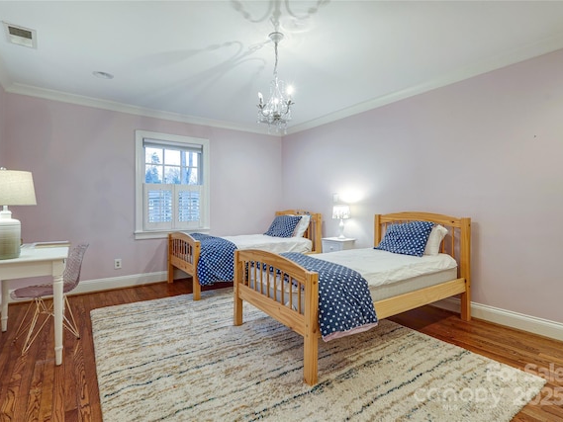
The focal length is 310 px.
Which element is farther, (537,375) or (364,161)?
(364,161)

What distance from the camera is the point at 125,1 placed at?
199cm

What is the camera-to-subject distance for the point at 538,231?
107 inches

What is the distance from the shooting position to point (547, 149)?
8.78 ft

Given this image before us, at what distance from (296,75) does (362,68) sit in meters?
0.66

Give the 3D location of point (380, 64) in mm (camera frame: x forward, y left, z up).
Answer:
(2973, -947, 1407)

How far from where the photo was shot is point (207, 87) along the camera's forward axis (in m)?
3.48

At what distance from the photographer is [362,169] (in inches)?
166

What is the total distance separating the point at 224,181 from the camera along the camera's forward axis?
4.98m

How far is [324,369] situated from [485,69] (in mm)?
3087

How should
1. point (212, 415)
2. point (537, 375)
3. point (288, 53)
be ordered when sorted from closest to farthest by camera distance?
point (212, 415), point (537, 375), point (288, 53)

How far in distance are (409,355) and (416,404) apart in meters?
0.59

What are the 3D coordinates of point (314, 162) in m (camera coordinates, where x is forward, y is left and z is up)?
(4.97, -0.52, 0.78)

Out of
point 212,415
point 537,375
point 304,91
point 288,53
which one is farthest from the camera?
point 304,91

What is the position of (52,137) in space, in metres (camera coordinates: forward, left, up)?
(3.63, 2.78, 0.89)

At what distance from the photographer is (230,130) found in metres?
5.02

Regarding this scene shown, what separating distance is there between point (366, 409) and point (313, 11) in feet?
8.35

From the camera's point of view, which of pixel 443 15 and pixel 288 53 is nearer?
pixel 443 15

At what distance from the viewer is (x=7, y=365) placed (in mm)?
2105

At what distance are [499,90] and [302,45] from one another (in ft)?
6.31

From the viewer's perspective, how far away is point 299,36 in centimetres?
244

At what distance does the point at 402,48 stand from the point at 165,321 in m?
3.29
